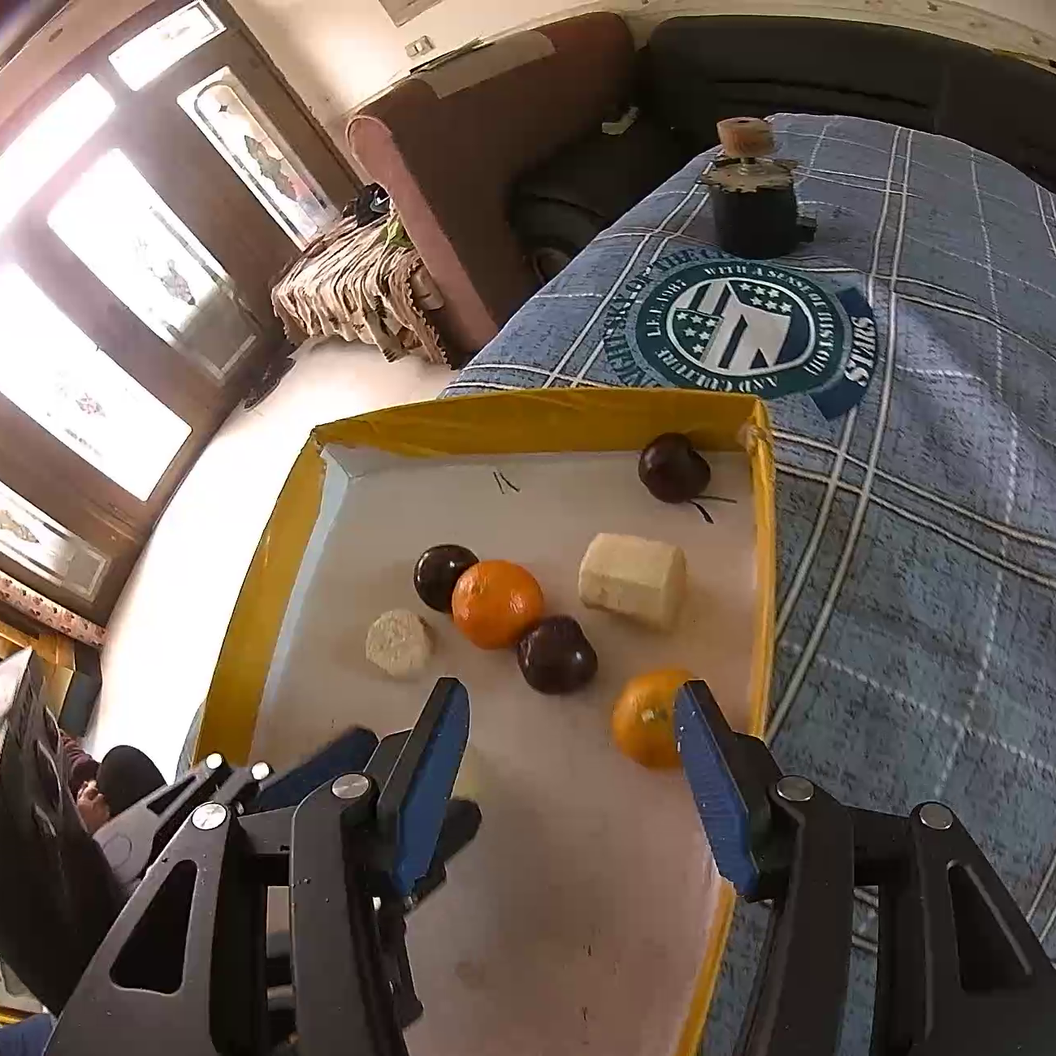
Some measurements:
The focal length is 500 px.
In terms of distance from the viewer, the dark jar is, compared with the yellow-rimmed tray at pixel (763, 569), farther.
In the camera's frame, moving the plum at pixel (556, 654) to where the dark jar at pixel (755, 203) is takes 118 mm right, 251 mm up and 61 mm forward.
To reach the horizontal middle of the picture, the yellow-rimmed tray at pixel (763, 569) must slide left.
